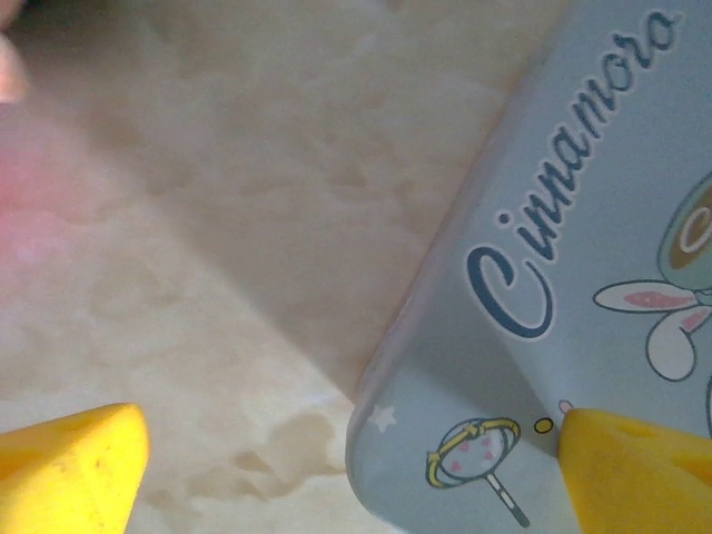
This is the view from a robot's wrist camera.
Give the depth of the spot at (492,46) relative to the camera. 17.7 cm
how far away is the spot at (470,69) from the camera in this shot 17.7 cm
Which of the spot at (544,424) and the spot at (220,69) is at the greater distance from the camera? the spot at (220,69)
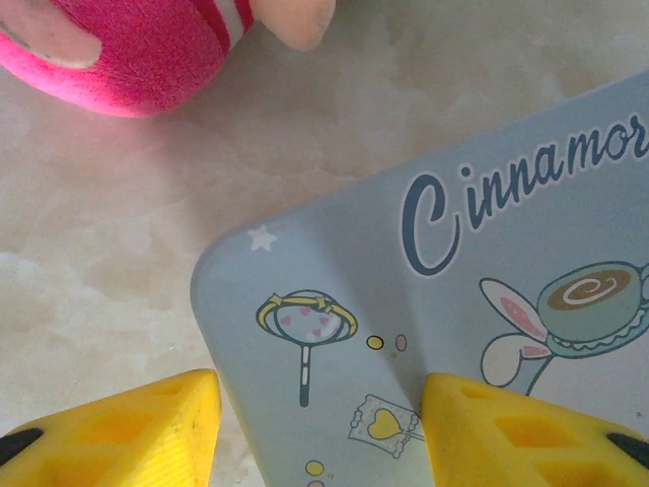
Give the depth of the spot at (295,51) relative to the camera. 16.6 cm
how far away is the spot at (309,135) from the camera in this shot 16.6 cm
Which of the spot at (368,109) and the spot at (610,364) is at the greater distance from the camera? the spot at (368,109)
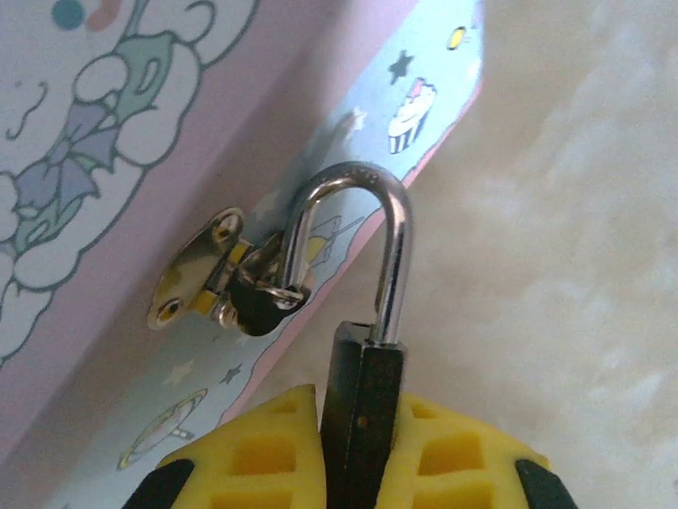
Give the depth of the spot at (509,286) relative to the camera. 13.6 cm
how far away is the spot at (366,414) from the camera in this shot 6.9 cm
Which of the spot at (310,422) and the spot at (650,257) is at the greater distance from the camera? the spot at (650,257)
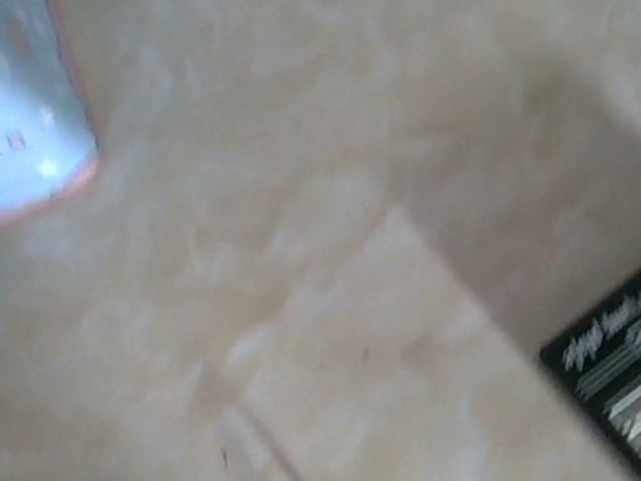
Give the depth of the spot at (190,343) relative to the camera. 21.2 cm
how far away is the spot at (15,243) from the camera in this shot 24.0 cm
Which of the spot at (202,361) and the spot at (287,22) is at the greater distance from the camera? the spot at (287,22)
